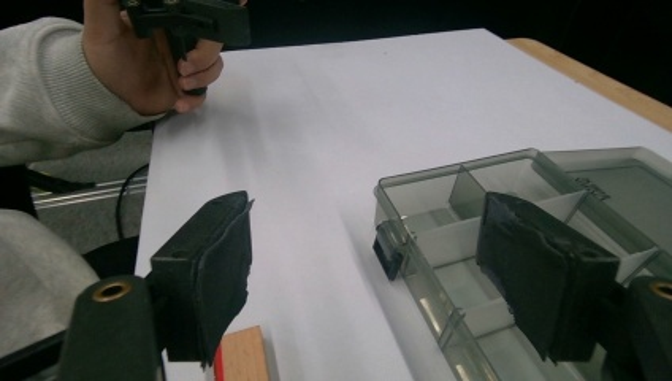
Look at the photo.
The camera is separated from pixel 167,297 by 2.6 in.
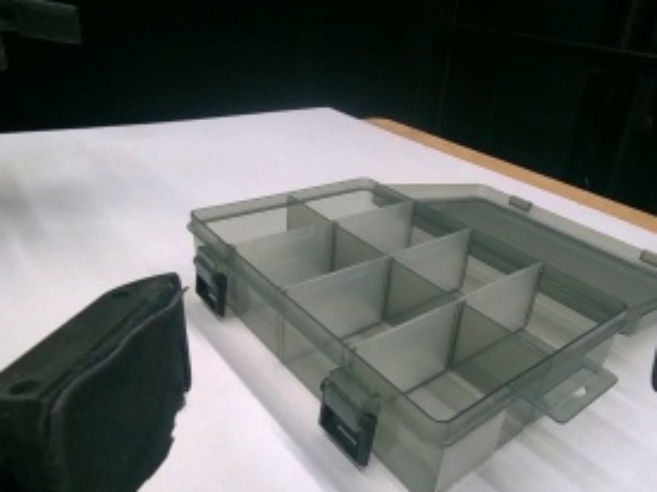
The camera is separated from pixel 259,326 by 10.2 in.
